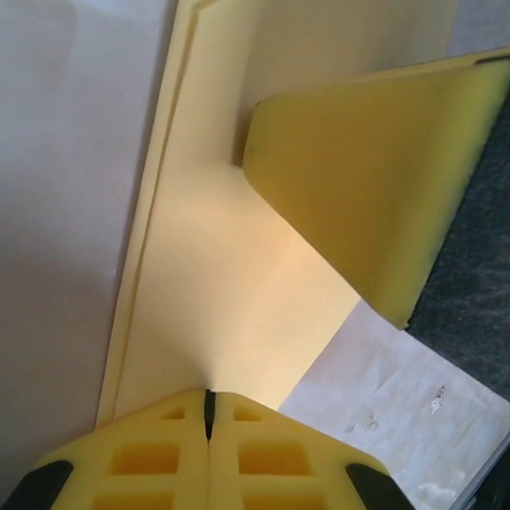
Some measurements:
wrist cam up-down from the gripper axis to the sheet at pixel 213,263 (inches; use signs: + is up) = 1.3
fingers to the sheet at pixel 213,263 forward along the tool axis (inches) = 0.3
